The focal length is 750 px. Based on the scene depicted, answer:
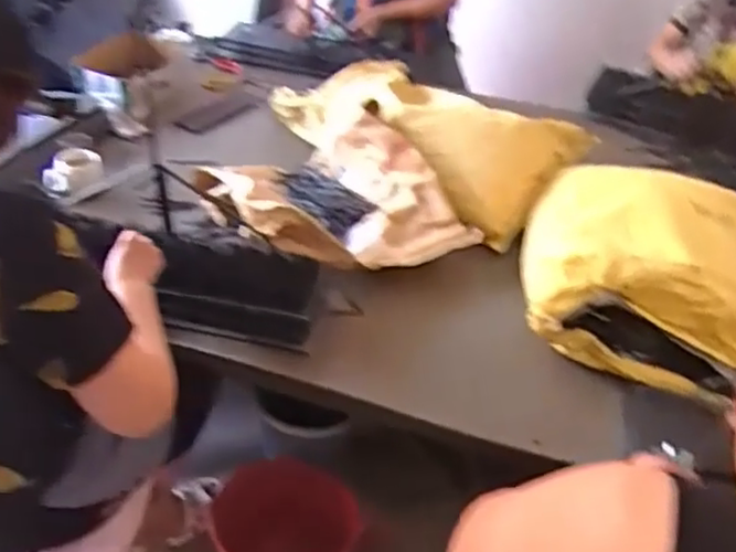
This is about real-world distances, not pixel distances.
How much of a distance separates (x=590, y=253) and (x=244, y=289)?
24.29 inches

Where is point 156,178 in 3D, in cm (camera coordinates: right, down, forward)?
(-47.5, -21.9, 169.0)

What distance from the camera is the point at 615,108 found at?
2147 millimetres

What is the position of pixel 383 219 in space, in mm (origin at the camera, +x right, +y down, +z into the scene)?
(33, -118, 1552)

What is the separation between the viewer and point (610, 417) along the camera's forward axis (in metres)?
1.173

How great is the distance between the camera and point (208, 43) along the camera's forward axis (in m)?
2.496

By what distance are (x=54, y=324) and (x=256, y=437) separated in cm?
74.3

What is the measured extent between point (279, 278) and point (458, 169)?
19.56 inches

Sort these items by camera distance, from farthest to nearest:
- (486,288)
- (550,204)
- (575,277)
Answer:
(550,204) > (486,288) > (575,277)

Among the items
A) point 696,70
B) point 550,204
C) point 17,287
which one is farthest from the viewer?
point 696,70

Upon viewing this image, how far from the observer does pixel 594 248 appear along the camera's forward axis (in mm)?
1334

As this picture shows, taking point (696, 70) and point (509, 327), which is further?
point (696, 70)

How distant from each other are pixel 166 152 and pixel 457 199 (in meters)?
0.855

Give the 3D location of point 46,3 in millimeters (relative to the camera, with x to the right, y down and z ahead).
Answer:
(-959, -813, 2265)

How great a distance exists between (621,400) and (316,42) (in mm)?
1540

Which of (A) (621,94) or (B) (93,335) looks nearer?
(B) (93,335)

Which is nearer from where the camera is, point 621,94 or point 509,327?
point 509,327

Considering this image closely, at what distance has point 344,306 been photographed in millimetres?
1387

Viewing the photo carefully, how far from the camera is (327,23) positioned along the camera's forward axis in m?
2.319

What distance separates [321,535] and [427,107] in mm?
985

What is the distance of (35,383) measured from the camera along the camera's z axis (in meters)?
0.928

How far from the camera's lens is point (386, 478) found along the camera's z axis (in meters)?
1.541

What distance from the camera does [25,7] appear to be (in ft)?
7.547
